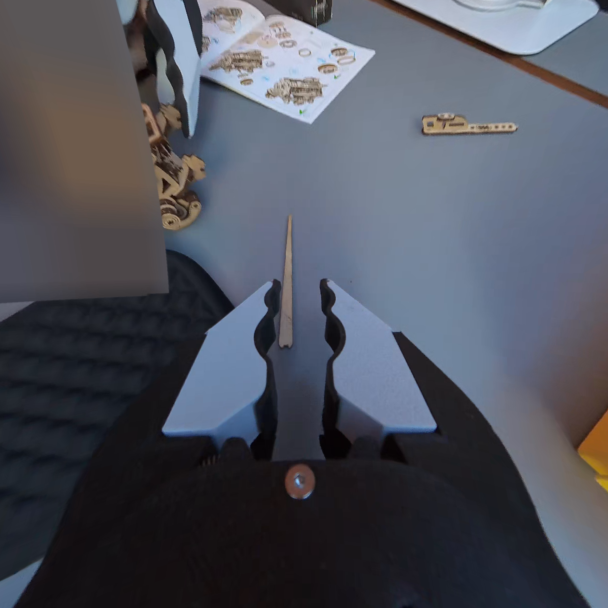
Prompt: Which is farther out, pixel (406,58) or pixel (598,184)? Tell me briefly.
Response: Pixel (406,58) lies farther out.

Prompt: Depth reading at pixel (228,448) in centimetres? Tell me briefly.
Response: 5.9 centimetres or so.

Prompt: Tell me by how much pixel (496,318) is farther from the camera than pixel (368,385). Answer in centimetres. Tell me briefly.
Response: Estimated 9.1 centimetres.

